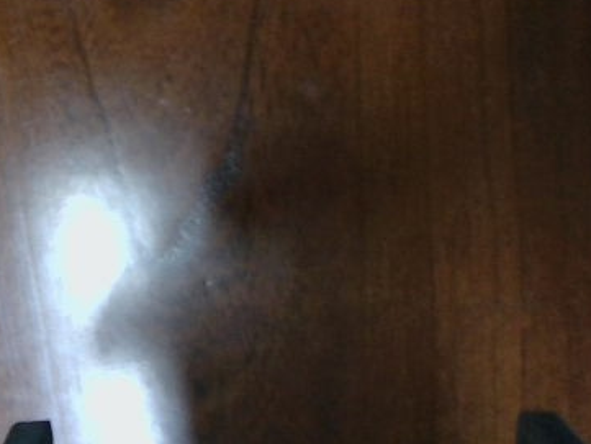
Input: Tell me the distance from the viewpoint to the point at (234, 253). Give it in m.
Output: 0.263 m
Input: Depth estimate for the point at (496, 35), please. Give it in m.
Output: 0.253 m
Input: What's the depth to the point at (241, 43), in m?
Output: 0.251 m
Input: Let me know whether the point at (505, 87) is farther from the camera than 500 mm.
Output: Nope
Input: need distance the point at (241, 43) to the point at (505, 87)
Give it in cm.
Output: 8.8 cm
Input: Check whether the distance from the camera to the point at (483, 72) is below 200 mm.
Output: Nope
